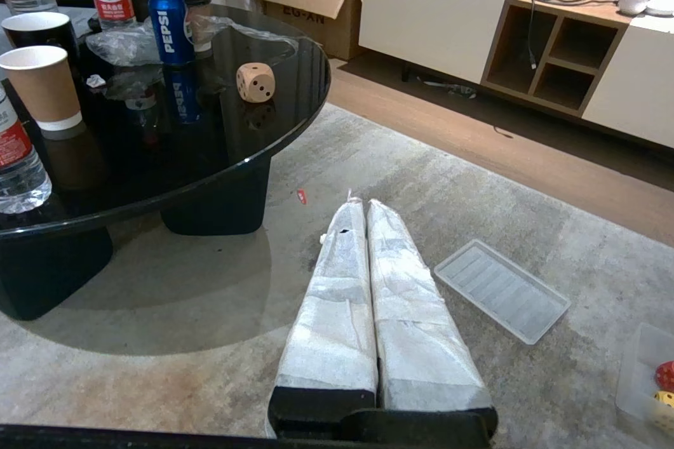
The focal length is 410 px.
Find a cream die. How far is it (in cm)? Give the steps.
Location: (256, 81)
Edges: (255, 62), (255, 103)
Span in the image = 103 - 62 = 41 px
Real span ≈ 6.2 cm
Distance = focal length × real span / span in the image = 410 × 6.2 / 41 = 62.0 cm
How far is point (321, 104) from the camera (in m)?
0.665
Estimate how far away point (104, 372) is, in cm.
77.0
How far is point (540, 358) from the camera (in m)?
0.835
